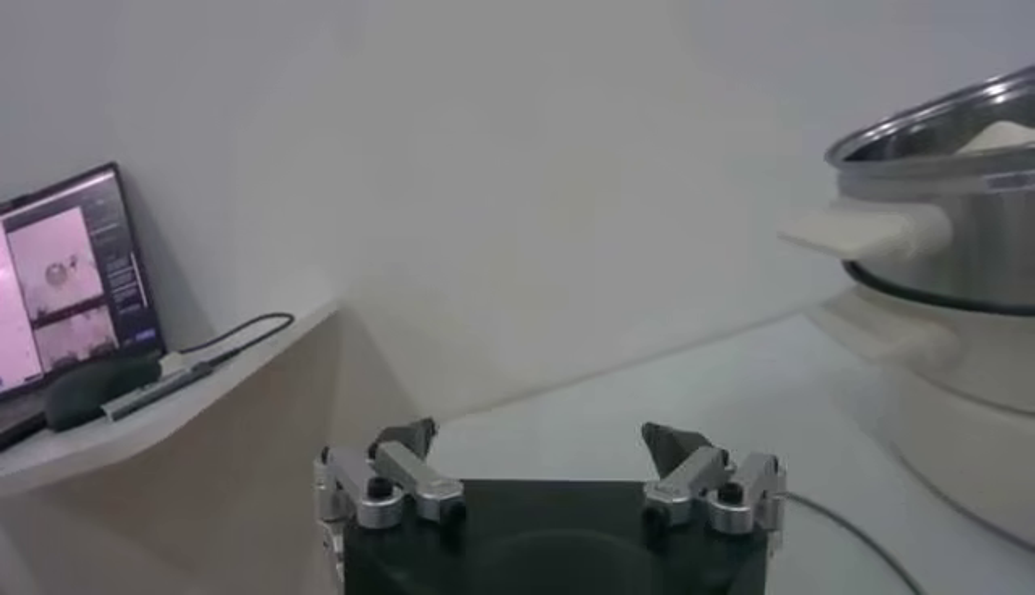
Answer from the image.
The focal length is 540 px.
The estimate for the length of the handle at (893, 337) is 0.081 m.
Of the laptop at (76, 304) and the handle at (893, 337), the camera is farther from the laptop.
